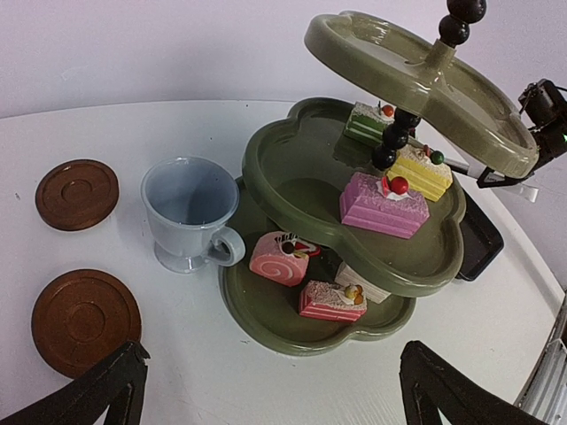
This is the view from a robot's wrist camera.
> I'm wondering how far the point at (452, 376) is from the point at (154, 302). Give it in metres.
0.269 metres.
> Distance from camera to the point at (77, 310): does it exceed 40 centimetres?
No.
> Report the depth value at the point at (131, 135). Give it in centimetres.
41.4 centimetres.
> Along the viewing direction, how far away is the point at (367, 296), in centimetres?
32.8 centimetres.
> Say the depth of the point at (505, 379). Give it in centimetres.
30.6 centimetres.
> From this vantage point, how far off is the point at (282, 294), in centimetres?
31.4 centimetres.
